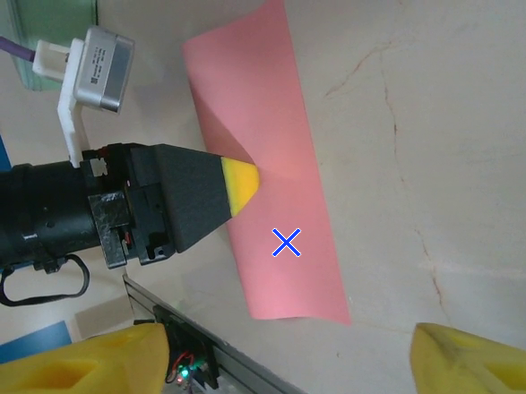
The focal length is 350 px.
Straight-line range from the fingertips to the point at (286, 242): 15 centimetres.
